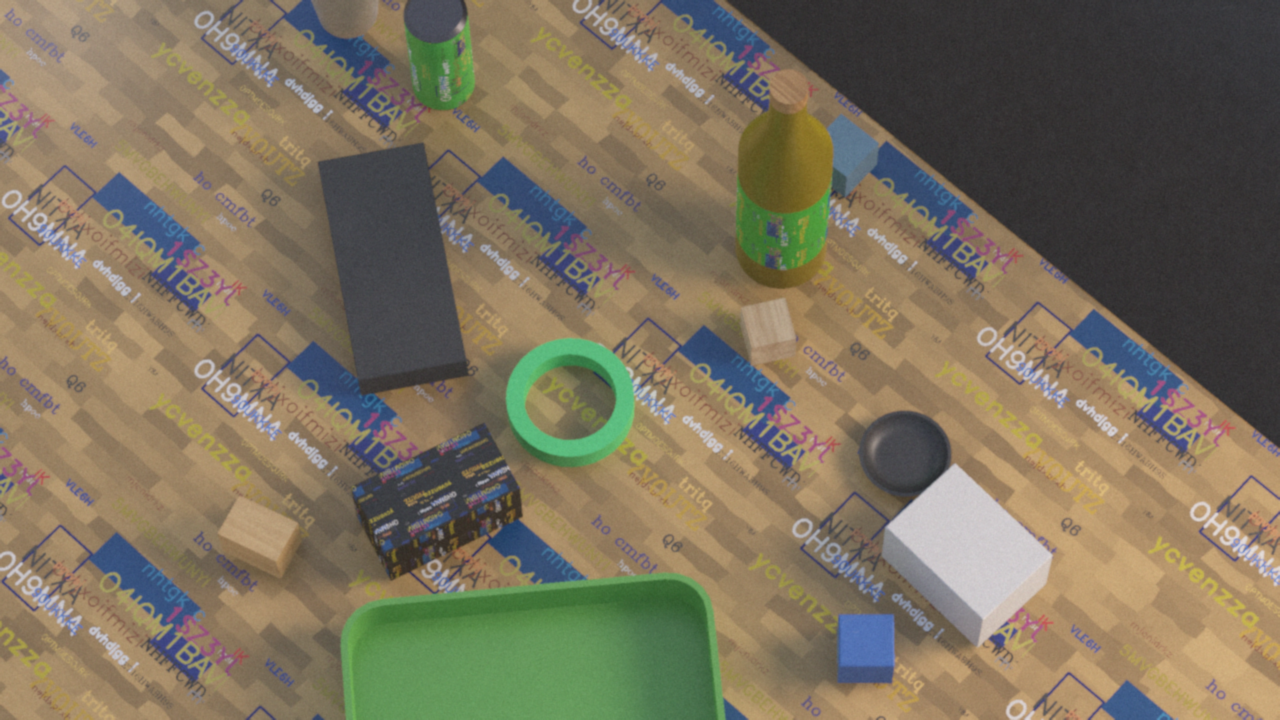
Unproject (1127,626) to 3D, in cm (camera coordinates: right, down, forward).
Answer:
(39.2, 21.4, 341.9)

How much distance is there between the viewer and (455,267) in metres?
3.547

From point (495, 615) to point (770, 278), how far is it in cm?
36.6

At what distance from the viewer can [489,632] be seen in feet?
11.217

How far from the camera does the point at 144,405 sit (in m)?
3.501

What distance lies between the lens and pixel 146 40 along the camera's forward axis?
11.913 feet

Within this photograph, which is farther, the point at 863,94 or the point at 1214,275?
the point at 863,94

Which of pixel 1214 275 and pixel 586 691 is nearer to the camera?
pixel 586 691

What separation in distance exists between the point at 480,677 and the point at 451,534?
11.7 centimetres

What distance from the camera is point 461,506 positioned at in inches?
133.57

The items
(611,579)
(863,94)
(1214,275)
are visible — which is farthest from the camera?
(863,94)

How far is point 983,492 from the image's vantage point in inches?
133.50

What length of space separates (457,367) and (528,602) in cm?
21.2

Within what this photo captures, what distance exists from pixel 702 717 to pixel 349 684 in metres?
0.282

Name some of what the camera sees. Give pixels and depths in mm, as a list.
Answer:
- block (260,536): 3412 mm
- box (437,501): 3395 mm

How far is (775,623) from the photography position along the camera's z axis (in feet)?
11.229

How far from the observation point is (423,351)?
3.480 m

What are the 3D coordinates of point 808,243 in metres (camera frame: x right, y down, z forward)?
(0.137, -0.095, 3.466)
